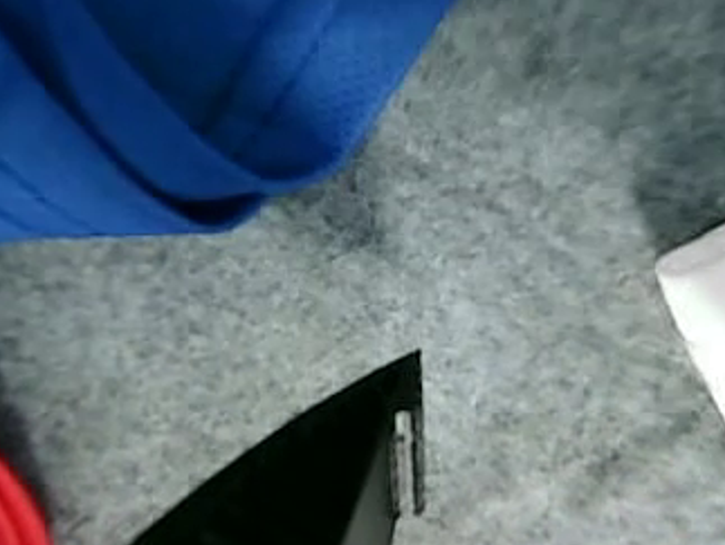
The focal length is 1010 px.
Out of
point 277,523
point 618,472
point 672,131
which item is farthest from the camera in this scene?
point 618,472

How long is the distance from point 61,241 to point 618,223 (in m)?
0.072

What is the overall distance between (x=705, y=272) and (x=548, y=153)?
0.026m

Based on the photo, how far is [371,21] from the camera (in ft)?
0.380

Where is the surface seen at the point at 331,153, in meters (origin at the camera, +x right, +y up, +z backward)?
(-0.004, 0.014, -0.122)

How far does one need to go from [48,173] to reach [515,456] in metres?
0.072

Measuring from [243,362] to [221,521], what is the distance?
4.3 centimetres

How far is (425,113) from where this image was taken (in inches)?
4.89

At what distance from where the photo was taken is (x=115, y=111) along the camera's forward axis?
0.117 metres

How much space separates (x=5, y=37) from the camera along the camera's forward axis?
117mm

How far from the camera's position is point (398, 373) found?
0.405 ft

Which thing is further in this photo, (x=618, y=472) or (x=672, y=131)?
(x=618, y=472)

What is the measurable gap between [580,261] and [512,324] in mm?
13

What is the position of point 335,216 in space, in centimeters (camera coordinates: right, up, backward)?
(-0.3, 0.7, -13.1)

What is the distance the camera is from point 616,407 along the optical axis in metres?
0.137

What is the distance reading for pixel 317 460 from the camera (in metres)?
0.109

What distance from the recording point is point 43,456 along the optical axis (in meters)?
0.151

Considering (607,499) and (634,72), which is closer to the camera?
(634,72)

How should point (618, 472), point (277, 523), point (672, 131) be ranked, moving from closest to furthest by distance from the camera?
point (277, 523)
point (672, 131)
point (618, 472)

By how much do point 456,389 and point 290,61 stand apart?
0.164 ft

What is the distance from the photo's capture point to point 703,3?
0.114 metres

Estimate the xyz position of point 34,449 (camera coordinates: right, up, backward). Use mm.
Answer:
(-46, -25, -150)

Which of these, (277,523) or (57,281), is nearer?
(277,523)
